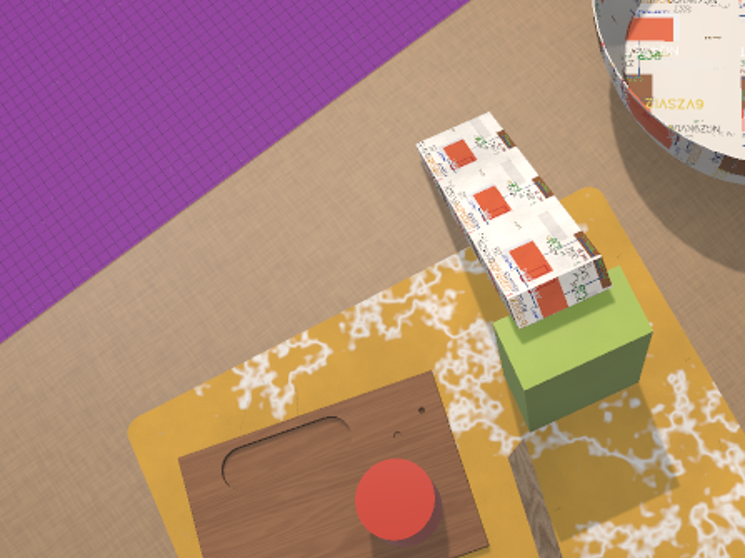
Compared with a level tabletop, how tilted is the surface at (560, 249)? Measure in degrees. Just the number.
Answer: 43
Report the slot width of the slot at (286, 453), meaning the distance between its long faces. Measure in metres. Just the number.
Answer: 0.029
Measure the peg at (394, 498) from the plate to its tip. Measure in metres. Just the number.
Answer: 0.054
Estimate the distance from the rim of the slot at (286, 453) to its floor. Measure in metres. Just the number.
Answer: 0.006
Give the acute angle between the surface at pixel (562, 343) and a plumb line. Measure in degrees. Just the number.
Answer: 90
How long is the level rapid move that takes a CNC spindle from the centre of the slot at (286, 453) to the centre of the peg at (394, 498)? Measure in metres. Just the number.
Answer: 0.087
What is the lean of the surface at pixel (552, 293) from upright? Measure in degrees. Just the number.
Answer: 43
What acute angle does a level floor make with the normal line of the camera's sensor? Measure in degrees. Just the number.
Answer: 73
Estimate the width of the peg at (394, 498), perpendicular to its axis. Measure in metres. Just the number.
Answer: 0.049
